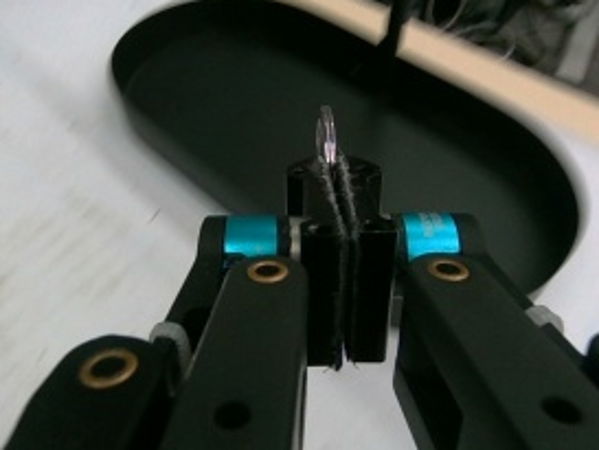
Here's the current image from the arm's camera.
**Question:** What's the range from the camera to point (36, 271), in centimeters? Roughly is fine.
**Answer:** 23 centimeters

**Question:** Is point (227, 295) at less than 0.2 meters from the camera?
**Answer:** yes

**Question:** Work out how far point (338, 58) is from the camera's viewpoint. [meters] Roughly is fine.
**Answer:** 0.33 meters

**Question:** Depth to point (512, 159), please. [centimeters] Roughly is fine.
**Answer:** 28 centimeters

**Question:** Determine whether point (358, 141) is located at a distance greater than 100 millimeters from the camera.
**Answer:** yes

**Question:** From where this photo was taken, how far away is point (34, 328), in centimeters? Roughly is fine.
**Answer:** 22 centimeters

